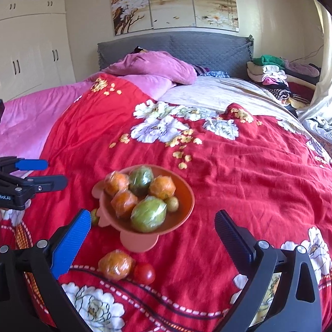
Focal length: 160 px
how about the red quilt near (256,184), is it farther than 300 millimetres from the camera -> No
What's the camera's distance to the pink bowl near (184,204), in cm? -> 22
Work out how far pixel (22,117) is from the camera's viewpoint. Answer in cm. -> 33
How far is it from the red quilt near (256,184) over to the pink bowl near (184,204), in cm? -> 14
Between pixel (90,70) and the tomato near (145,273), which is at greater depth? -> pixel (90,70)
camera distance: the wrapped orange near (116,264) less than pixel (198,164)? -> Yes
